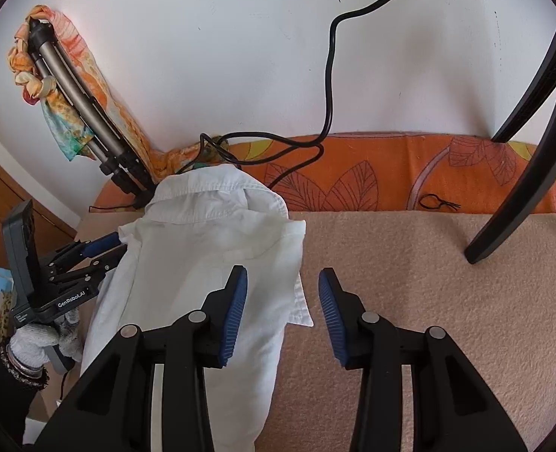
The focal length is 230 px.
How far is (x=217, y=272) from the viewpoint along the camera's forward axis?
152 millimetres

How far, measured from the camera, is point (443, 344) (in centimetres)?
5.6

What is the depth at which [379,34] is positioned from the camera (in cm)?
11.1

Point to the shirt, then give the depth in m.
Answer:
(218, 248), 0.167 m

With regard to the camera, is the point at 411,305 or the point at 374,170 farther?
the point at 374,170

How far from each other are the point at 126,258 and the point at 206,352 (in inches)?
7.65

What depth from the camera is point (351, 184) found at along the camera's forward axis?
0.578 ft

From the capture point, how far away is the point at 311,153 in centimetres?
20.8

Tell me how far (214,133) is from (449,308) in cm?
27.9

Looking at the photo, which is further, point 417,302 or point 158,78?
point 158,78

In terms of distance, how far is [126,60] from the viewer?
16.1 cm

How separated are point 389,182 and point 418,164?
0.034 m

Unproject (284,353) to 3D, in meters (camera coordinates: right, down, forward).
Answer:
(0.004, 0.079, 0.128)

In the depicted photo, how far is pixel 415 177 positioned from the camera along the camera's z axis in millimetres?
157

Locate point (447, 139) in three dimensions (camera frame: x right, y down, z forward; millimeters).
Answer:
(156, -77, 160)

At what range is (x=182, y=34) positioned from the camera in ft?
0.451

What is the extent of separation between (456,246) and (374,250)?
0.059 meters
